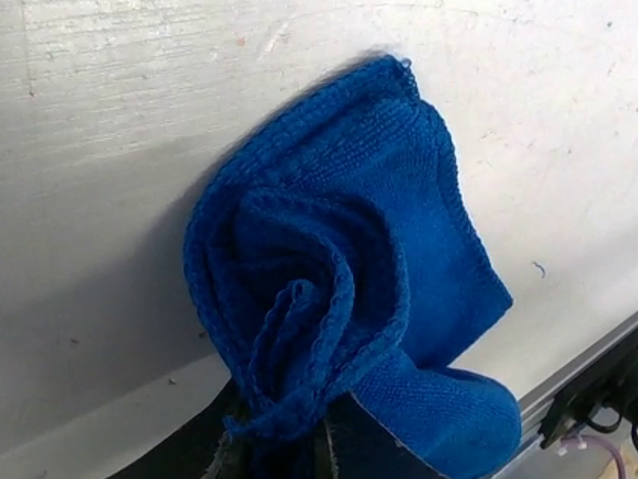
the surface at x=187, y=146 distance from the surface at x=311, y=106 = 28 millimetres
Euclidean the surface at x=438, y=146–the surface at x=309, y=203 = 41 millimetres
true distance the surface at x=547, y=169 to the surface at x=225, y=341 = 151 millimetres
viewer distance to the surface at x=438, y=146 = 146 millimetres
